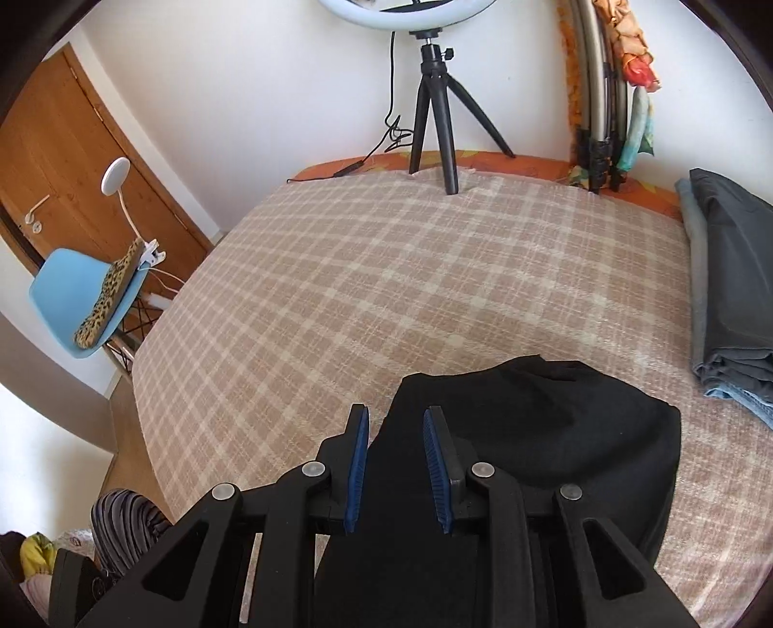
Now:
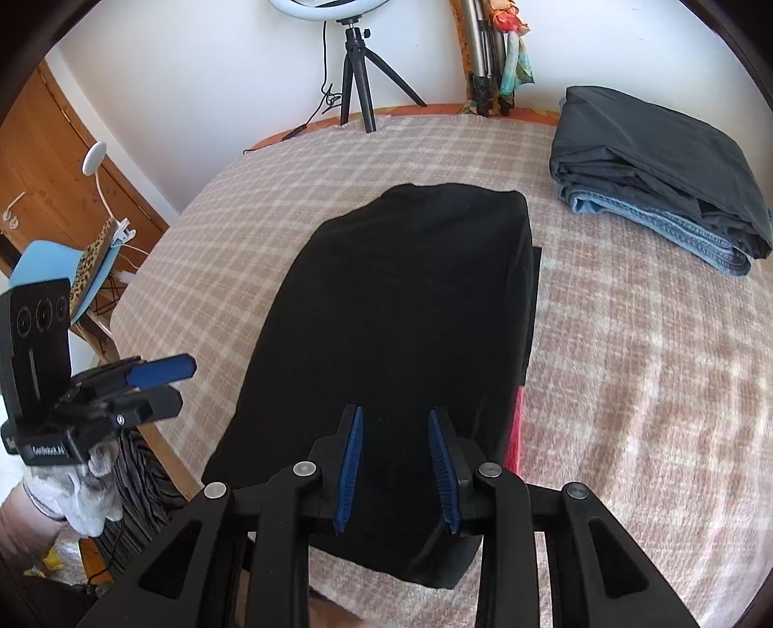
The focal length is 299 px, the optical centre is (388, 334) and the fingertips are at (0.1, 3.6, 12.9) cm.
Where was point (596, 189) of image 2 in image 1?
[738, 383]
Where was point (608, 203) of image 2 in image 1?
[742, 396]
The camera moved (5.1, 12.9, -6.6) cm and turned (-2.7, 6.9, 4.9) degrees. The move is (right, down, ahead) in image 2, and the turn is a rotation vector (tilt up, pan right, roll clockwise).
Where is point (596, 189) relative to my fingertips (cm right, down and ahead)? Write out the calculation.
Match in image 1: (738, 383)
Lens distortion: too large to triangulate
Depth ≈ 18.1 cm
Right of the camera ≈ 17.3 cm
Down from the camera ≈ -12.0 cm
Offset = (right, down, depth) − fingertips = (17.3, -12.0, 18.1) − (0.1, 3.6, 12.9) = (17.2, -15.6, 5.2) cm
Between the fingers? no
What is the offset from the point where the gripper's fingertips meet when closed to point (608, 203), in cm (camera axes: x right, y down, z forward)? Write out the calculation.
Match in image 1: (742, 396)
Lens distortion: too large to triangulate
Depth ≈ 18.4 cm
Right of the camera ≈ 18.7 cm
Down from the camera ≈ -11.2 cm
Offset = (right, down, depth) − fingertips = (18.7, -11.2, 18.4) − (0.1, 3.6, 12.9) = (18.6, -14.8, 5.5) cm
Between the fingers? no
